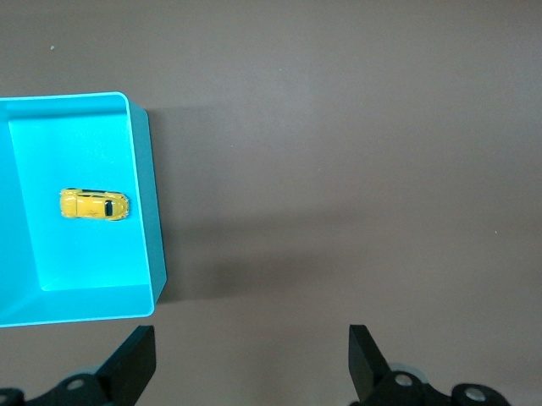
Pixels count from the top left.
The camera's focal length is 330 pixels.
Seen from the camera, the surface at (267, 331) lies at a depth of 60.2 centimeters.
The distance between the lens and the surface at (521, 69) is 53.0 centimeters.
The camera sees the surface at (47, 151) at a depth of 52.1 centimeters.
The segment joining the surface at (428, 342) and the surface at (515, 382) has a length of 20.6 centimeters.
The surface at (436, 92) appears at a camera distance of 53.2 centimeters.
With the surface at (21, 312) set to zero depth, the surface at (428, 342) sits at 12.5 centimeters.
